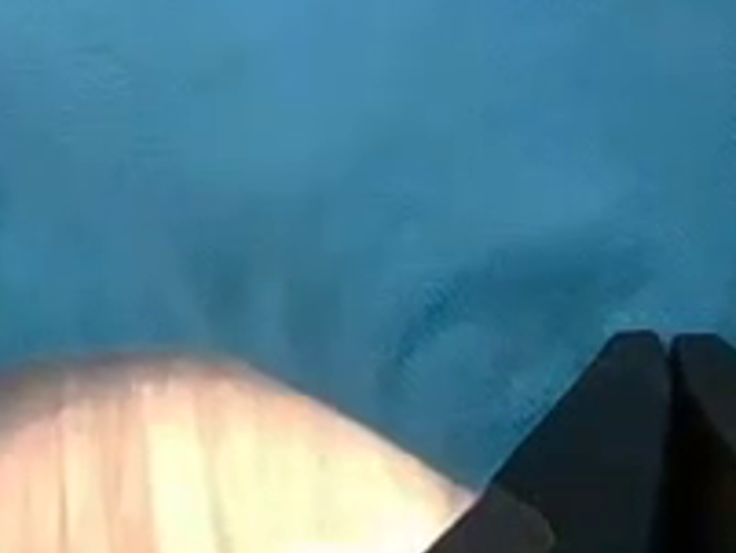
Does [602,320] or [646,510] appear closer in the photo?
[646,510]

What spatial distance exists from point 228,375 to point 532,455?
0.172 feet

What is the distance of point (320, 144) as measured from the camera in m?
0.123

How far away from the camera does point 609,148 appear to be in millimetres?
120

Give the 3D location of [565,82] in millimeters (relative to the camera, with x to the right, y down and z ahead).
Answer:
(21, -20, 122)

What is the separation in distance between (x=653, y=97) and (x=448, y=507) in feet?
0.153

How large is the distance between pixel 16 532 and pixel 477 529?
6.9 cm

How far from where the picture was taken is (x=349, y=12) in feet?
0.416

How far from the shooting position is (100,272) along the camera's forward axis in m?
0.126

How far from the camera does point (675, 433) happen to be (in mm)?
86

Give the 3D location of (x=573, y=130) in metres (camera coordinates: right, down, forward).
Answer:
(0.021, -0.015, 0.121)

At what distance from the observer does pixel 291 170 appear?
0.403 ft

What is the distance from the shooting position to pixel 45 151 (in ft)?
0.417

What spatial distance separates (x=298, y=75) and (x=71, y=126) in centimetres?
2.4

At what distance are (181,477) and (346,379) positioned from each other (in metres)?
0.020

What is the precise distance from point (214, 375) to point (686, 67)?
58 millimetres

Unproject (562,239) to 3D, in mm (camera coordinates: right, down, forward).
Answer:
(20, -4, 118)

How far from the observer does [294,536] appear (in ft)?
0.397

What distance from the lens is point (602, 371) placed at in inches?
3.74
